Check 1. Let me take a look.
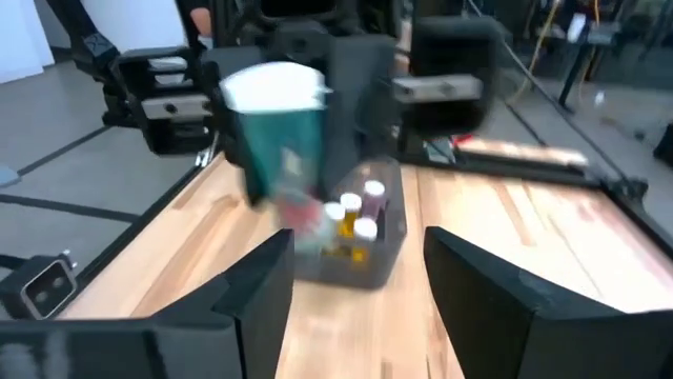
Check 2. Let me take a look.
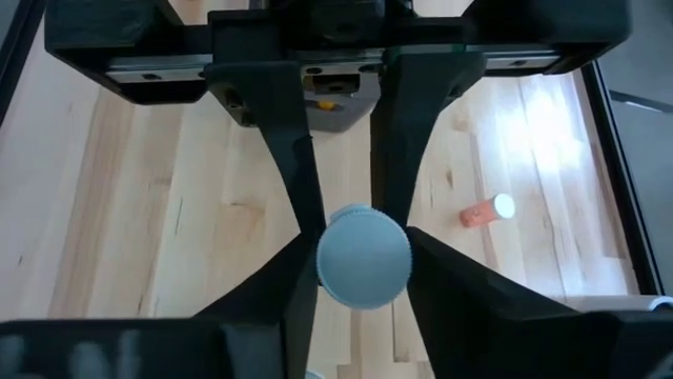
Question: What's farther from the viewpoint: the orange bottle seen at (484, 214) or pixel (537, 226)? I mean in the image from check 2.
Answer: pixel (537, 226)

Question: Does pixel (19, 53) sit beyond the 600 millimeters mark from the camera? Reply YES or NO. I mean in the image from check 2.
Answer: NO

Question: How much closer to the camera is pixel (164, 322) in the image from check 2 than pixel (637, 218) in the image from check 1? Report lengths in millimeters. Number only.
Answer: 516

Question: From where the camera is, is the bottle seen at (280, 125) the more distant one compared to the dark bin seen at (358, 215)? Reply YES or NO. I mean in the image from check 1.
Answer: NO

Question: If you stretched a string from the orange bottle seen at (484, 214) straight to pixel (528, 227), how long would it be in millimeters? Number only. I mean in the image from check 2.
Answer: 107

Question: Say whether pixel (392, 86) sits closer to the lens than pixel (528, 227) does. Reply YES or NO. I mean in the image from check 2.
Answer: YES

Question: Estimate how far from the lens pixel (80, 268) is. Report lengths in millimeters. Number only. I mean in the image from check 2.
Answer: 274

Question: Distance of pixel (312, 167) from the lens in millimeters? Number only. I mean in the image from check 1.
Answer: 106

